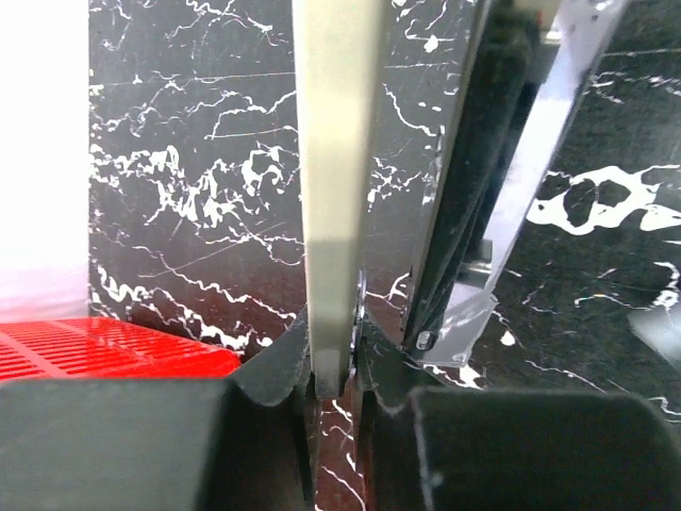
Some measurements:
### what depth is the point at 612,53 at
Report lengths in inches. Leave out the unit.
5.7

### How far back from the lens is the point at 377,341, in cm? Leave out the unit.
10.5

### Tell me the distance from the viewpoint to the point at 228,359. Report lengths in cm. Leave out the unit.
28.4

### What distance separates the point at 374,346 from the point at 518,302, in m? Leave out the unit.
0.097

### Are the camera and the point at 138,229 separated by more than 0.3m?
Yes

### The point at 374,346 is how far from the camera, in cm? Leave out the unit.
10.2

